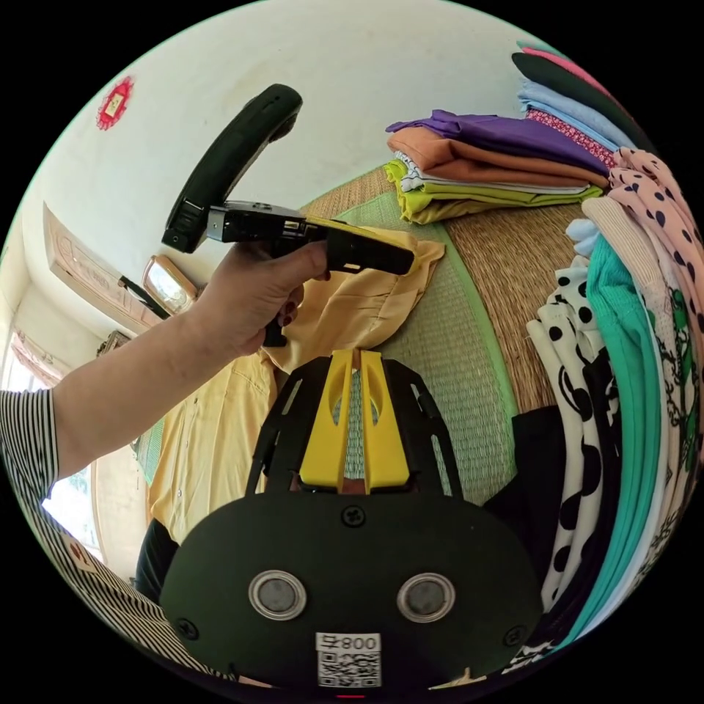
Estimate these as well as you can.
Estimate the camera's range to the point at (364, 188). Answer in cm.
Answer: 46.2 cm.
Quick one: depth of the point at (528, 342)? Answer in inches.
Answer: It's roughly 5.6 in from the lens.
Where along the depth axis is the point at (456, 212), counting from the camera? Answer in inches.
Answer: I'd estimate 9.2 in.
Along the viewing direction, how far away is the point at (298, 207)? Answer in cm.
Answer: The point at (298, 207) sits about 63.3 cm away.
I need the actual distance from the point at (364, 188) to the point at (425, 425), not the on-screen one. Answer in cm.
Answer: Looks like 63.0 cm.
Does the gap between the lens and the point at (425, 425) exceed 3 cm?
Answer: yep
